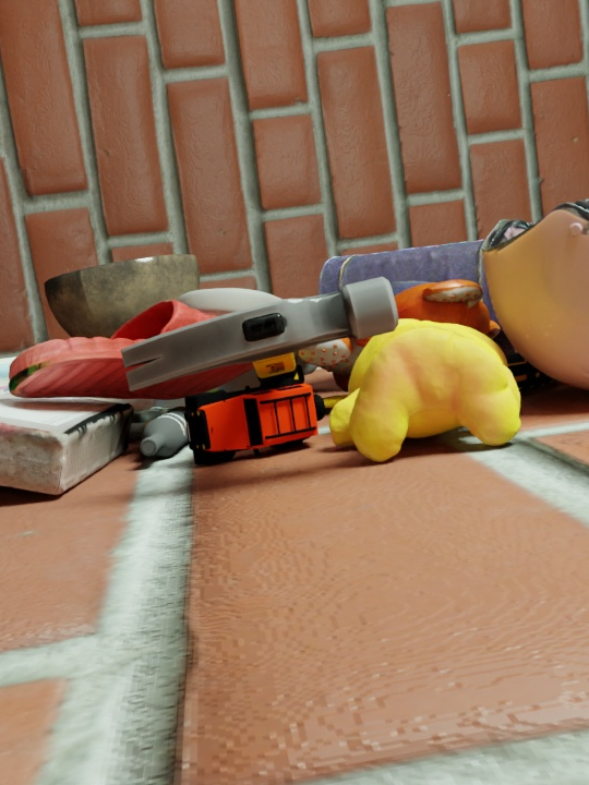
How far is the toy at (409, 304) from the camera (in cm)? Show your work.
Opposite edges: (298, 355), (482, 291)
Actual size ≈ 17.9 cm
Size in pixels = √((482 - 298)² + (355 - 291)²) = 195 px
Focal length ≈ 1000 px
Distance = focal length × actual size / size in pixels = 1000 × 17.9 / 195 = 91.8 cm
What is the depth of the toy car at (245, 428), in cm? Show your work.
Opposite edges: (187, 428), (321, 408)
Actual size ≈ 9.7 cm
Size in pixels = √((321 - 187)² + (428 - 408)²) = 135 px
Distance = focal length × actual size / size in pixels = 1000 × 9.7 / 135 = 71.9 cm
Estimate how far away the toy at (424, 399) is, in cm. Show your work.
Opposite edges: (332, 407), (521, 407)
Actual size ≈ 13.5 cm
Size in pixels = 521 - 332 = 189 px
Distance = focal length × actual size / size in pixels = 1000 × 13.5 / 189 = 71.4 cm
